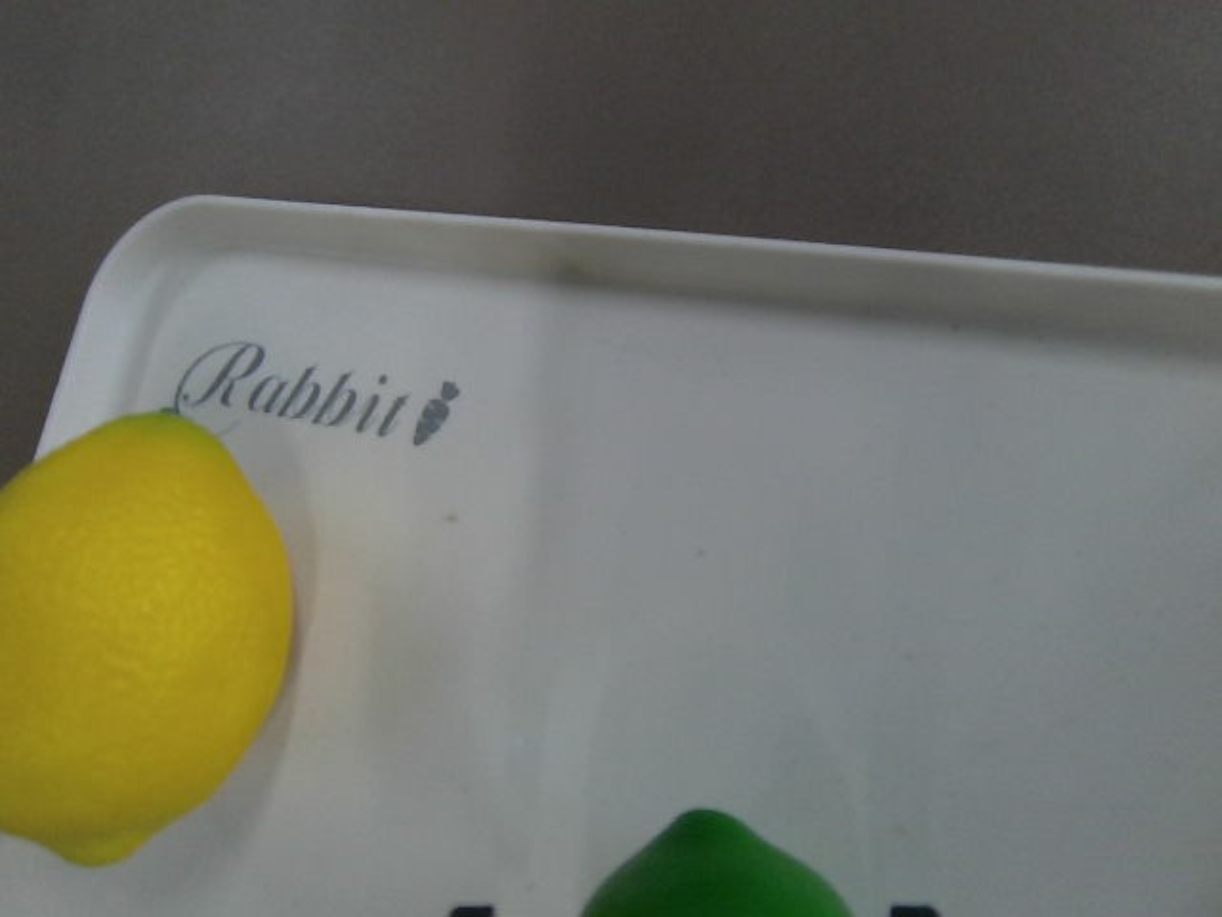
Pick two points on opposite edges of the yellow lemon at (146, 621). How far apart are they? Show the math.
Real span ≈ 8.8 cm
Edge pixels: (146, 415), (146, 839)
Apparent span = 839 − 415 = 424 px
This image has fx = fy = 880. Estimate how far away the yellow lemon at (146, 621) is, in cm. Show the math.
Depth = focal length × real span ÷ apparent span = 880 × 8.8 ÷ 424 = 18.3 cm
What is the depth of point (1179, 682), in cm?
14.9
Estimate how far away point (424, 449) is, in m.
0.210
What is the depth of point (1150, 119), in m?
0.171
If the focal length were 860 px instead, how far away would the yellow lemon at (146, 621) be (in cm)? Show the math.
Depth = focal length × real span ÷ apparent span = 860 × 8.8 ÷ 424 = 17.8 cm
